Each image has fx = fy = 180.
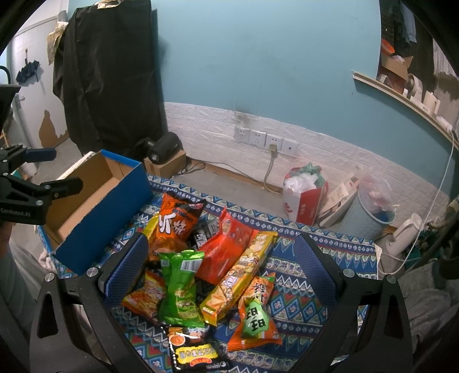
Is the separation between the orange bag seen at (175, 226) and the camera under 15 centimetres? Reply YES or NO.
NO
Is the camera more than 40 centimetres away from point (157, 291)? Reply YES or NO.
NO
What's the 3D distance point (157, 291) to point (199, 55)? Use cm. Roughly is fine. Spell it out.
ninety-six centimetres
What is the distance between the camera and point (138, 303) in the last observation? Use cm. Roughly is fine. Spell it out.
twenty-three centimetres
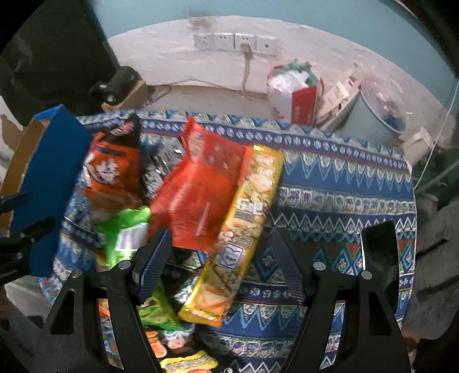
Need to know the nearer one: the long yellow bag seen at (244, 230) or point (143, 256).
point (143, 256)
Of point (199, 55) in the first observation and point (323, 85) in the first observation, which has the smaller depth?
point (323, 85) in the first observation
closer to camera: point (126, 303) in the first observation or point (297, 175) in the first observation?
point (126, 303) in the first observation
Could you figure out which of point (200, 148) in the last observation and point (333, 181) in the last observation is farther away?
point (333, 181) in the last observation
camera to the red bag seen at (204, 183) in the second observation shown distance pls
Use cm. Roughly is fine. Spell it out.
eighteen centimetres
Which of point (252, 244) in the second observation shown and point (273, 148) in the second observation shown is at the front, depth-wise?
point (252, 244) in the second observation shown
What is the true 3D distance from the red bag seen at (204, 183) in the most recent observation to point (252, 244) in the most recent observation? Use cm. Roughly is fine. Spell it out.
eight centimetres
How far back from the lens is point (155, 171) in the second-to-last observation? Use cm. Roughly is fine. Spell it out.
one hundred three centimetres
